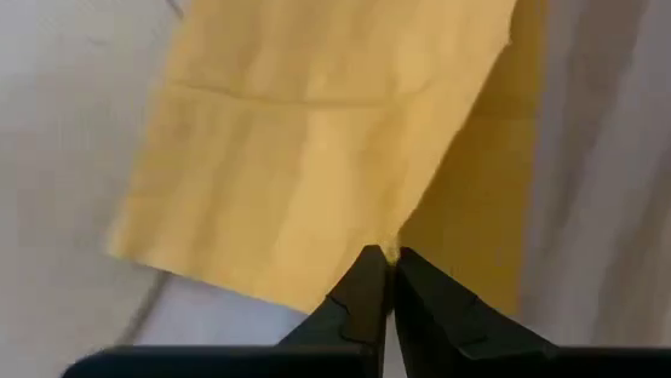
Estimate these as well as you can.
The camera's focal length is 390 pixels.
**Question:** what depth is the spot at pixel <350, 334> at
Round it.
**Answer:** ~2 in

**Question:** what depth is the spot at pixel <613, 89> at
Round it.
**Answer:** ~8 in

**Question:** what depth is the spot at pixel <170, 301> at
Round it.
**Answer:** ~9 in

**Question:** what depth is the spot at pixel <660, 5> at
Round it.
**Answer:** ~8 in

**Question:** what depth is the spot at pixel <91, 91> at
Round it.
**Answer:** ~11 in

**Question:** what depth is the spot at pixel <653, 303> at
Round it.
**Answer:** ~7 in

